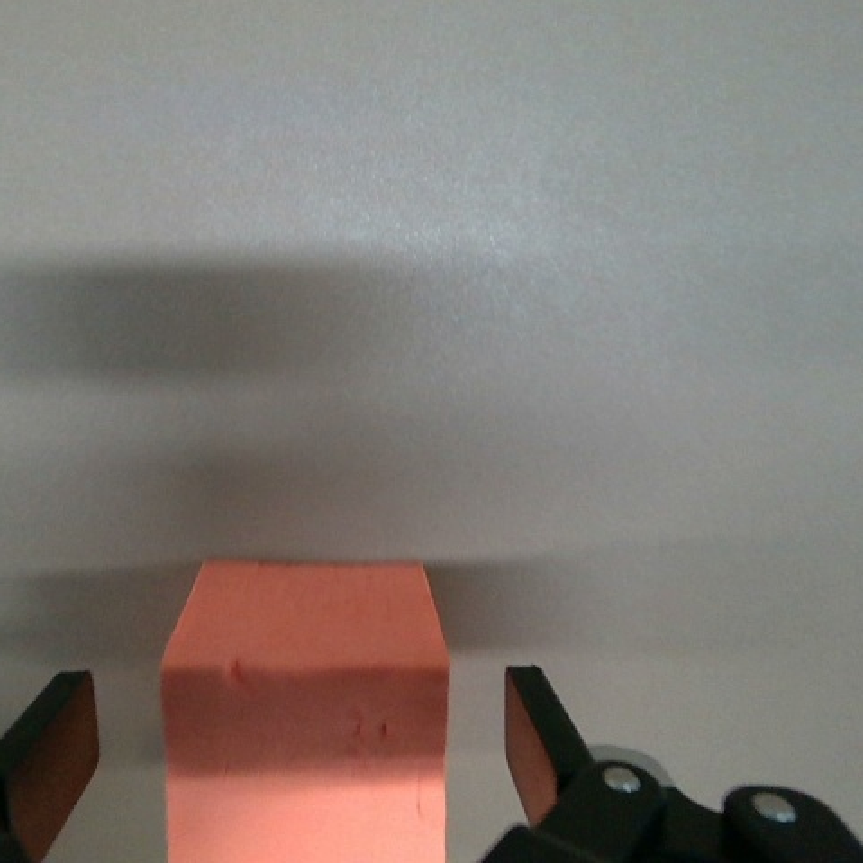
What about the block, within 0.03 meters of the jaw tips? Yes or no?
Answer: yes
